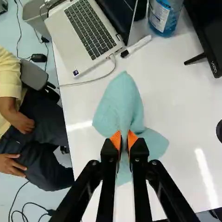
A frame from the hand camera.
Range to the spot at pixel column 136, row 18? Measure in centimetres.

Maybe 39.1 centimetres.

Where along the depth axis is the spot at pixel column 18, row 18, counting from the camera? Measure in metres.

Close to 1.780 metres.

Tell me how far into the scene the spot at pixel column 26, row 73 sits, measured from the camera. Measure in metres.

Somewhere near 0.565 metres.

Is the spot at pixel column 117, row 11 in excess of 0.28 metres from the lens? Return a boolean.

True

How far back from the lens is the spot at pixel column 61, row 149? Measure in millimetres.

1176 millimetres or so.

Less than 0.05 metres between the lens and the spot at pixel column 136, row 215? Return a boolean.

False

